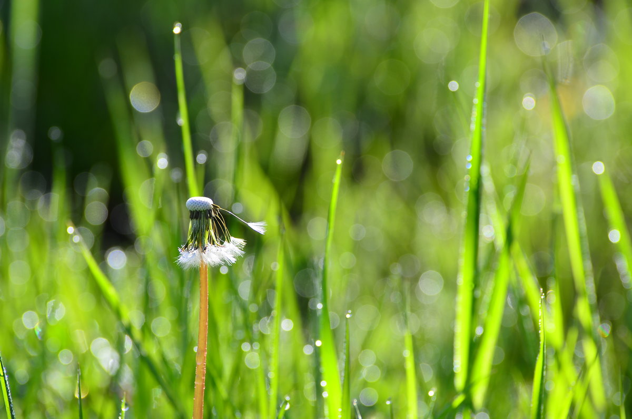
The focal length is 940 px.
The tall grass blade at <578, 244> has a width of 6 mm.
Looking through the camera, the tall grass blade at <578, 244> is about 320 mm away.
